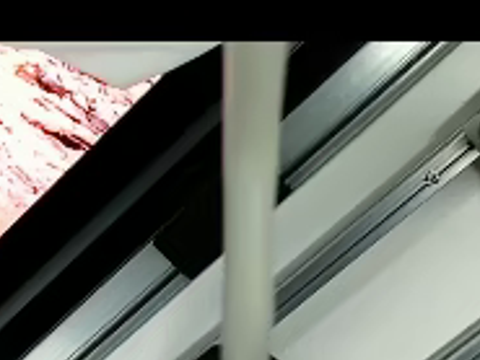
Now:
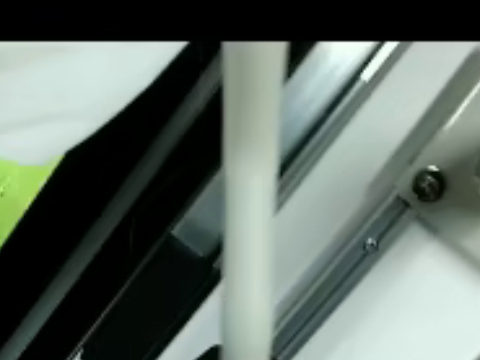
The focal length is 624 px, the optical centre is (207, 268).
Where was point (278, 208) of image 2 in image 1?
[352, 133]
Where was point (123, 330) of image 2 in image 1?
[194, 225]
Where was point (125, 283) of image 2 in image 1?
[203, 184]
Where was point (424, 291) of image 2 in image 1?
[470, 229]
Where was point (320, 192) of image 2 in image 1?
[391, 124]
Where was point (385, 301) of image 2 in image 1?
[433, 234]
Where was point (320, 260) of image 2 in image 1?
[381, 186]
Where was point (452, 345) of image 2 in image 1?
out of view
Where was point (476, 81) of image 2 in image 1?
out of view
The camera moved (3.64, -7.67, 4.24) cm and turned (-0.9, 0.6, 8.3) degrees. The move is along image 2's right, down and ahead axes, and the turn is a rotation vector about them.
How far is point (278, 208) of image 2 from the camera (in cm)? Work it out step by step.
In image 1: (352, 133)
Lens distortion: small
Without the rotation = (352, 133) rotated by (0.9, -0.6, -8.3) degrees = (324, 104)
Shift in y = 104 − 208 = -104 px
Pixels from centre = 104 − 268 = -164 px
Depth = (focal length × move down − pixels from centre × move ahead) ÷ shift = (624 × (-7.67) − (-164) × 4.24) ÷ (-104) = (-4786.08 − (-695.36)) ÷ (-104) = -4090.72 ÷ (-104) = 39.3 cm
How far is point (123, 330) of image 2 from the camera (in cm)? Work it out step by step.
In image 1: (194, 225)
Lens distortion: small
Without the rotation = (194, 225) rotated by (0.9, -0.6, -8.3) degrees = (181, 218)
Shift in y = 218 − 330 = -112 px
Pixels from centre = 218 − 268 = -50 px
Depth = (focal length × move down − pixels from centre × move ahead) ÷ shift = (624 × (-7.67) − (-50) × 4.24) ÷ (-112) = (-4786.08 − (-212)) ÷ (-112) = -4574.08 ÷ (-112) = 40.8 cm
